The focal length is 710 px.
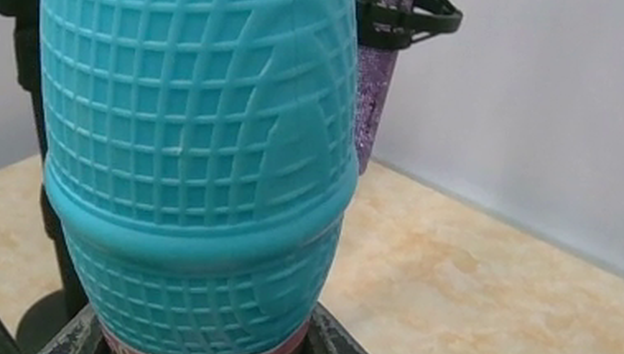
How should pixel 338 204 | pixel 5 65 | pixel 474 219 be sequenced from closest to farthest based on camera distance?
pixel 338 204
pixel 474 219
pixel 5 65

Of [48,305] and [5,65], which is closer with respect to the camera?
[48,305]

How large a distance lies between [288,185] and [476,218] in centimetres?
67.5

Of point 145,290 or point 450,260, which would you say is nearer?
point 145,290

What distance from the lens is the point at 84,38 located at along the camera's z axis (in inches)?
2.93

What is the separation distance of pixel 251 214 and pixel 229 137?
0.036 feet

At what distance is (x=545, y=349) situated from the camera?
0.586 metres

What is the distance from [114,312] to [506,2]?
2.142ft

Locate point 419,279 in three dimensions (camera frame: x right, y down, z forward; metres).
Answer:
(0.094, 0.093, 0.654)

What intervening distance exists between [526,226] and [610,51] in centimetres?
19.6

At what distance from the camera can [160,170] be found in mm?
79

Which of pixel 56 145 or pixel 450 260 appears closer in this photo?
pixel 56 145

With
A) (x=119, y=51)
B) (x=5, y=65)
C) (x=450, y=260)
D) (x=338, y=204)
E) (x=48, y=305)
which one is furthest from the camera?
(x=5, y=65)

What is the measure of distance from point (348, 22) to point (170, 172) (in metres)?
0.028

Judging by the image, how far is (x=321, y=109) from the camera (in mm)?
84

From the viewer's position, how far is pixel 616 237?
70.0 centimetres

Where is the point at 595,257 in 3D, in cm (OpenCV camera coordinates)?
(27.1, 7.9, 71.8)

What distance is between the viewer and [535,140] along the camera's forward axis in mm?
721

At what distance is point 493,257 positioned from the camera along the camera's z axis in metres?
0.684

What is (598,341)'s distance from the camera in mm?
597

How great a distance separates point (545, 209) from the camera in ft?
2.429

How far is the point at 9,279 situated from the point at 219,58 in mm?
623

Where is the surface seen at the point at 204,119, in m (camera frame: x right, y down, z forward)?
(-0.012, -0.006, 0.077)
